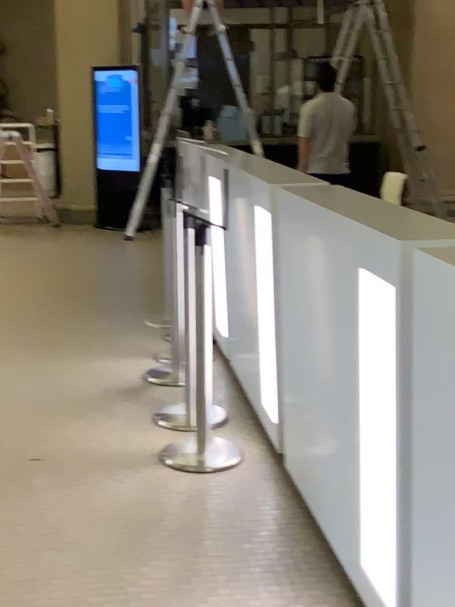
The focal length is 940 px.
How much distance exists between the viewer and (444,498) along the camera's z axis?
204 cm

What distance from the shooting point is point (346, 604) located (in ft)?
9.38

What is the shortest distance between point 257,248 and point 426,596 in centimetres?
195

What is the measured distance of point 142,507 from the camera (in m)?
3.50

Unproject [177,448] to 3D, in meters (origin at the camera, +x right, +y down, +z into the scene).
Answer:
(-0.21, 0.62, 4.04)

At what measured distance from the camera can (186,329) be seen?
14.0ft

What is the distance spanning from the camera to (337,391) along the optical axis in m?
2.83

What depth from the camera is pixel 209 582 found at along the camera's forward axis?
2977 mm

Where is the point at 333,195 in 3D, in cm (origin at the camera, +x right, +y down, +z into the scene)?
(32, -33, 291)

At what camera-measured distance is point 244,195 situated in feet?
13.3

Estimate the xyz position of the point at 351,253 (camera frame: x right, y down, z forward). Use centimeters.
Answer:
(33, -14, 256)

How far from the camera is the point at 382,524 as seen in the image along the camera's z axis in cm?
250

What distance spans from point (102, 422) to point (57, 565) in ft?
4.29

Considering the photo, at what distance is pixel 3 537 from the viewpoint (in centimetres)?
323
